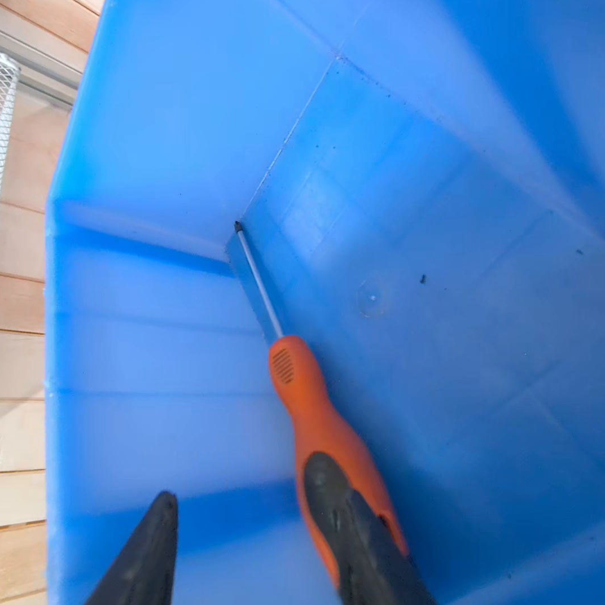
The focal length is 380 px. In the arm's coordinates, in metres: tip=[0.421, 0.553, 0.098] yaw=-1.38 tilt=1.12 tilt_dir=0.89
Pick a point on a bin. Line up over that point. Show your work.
Bin: at (569, 319)
Where the gripper would land: (409, 482)
Gap right in the picture: about 0.054 m
Gap up in the picture: about 0.044 m
Picture right, in the arm's axes = (cos(yaw), sin(yaw)) = (cos(-1.38), sin(-1.38)) = (0.190, -0.982)
Picture up, in the arm's axes = (-sin(yaw), cos(yaw)) = (0.982, 0.190)
Move = gap right * picture right + gap up * picture up = 0.054 * (0.190, -0.982) + 0.044 * (0.982, 0.190) = (0.053, -0.045) m
New position = tip + move = (0.421, 0.553) + (0.053, -0.045) = (0.474, 0.508) m
Length of the move = sqrt(0.053^2 + (-0.045)^2) = 0.070 m
Lined up before moving (within 0.02 m)? 0.070 >= 0.02, so no
